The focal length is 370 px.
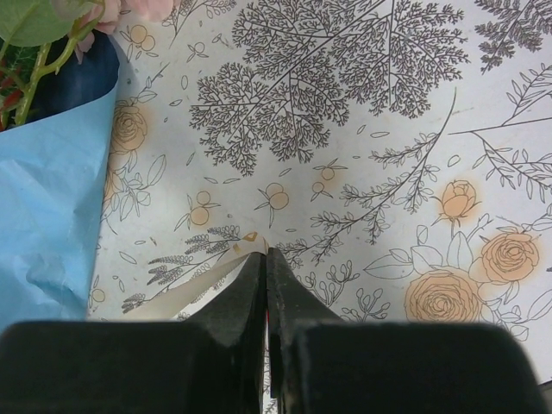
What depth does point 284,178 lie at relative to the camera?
0.669 ft

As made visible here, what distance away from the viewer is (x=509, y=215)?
188mm

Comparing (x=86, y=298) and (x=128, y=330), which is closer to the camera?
(x=128, y=330)

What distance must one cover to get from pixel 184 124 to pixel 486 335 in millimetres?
198

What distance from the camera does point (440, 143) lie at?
18.8 centimetres

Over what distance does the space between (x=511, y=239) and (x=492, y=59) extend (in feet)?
0.291

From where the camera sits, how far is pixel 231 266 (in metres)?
0.217

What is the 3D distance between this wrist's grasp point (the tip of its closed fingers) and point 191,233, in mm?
83

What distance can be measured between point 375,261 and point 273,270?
0.340 feet

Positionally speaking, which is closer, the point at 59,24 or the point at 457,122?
the point at 59,24

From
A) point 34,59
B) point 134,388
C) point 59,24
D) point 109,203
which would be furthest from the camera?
point 109,203

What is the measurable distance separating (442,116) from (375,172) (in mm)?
42

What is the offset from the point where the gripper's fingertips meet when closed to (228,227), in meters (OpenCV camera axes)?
(-0.023, -0.008, 0.065)

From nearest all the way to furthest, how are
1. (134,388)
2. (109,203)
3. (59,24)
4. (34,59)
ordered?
(134,388) < (59,24) < (34,59) < (109,203)

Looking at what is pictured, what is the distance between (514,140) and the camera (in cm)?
18.2

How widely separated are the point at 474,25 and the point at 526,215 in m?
0.096

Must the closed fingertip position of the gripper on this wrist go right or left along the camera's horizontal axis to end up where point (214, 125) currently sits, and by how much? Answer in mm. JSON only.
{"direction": "left", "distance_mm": 31}

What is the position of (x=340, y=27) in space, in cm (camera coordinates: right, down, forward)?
(3.2, -9.0, 18.8)

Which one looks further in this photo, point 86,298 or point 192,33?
point 86,298

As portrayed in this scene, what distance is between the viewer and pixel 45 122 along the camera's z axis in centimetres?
17.2

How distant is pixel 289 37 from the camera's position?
192 mm

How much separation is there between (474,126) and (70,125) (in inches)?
7.79

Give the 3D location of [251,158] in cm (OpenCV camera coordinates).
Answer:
(-1.4, -2.7, 20.5)

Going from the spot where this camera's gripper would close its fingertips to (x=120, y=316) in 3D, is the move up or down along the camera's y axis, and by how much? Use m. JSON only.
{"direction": "down", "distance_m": 0.050}

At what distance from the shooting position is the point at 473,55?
0.180 meters

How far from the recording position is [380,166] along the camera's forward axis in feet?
0.639

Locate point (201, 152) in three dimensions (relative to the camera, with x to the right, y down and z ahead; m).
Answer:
(-0.042, -0.031, 0.209)
